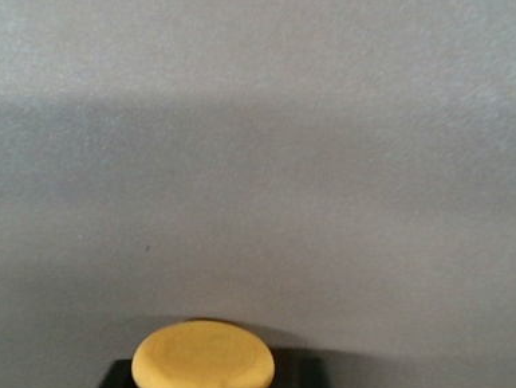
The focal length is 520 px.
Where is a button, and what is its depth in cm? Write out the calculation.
Position in the image: (204, 385)
Edge pixels: (132, 367), (274, 367)
Span in pixels = 274 − 132 = 142 px
True span ≈ 3.8 cm
Depth = focal length × true span ÷ span in pixels = 520 × 3.8 ÷ 142 = 13.9 cm
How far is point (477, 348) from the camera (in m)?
0.155
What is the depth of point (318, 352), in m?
0.158
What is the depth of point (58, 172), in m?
0.159
